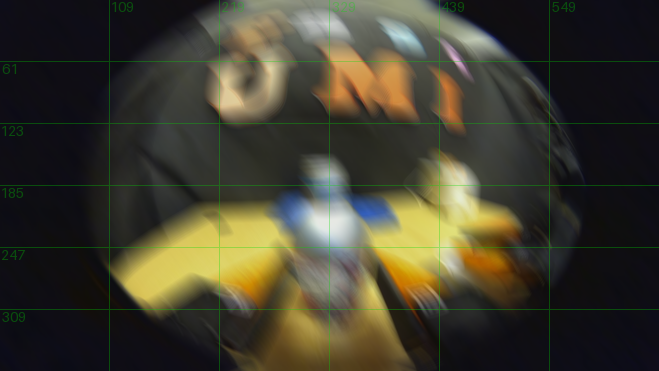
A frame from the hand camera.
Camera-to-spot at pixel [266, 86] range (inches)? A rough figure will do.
16 in
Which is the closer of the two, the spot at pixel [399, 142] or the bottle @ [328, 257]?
the bottle @ [328, 257]
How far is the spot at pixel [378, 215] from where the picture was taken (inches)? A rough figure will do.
16 in
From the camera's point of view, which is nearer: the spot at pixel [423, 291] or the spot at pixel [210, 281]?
the spot at pixel [423, 291]
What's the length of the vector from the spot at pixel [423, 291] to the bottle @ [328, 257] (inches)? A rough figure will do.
3 in
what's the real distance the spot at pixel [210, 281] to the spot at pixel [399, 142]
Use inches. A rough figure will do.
26 in
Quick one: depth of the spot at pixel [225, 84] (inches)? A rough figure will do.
15 in
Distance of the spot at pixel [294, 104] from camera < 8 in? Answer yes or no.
no
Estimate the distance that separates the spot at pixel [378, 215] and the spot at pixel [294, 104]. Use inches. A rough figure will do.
17 in
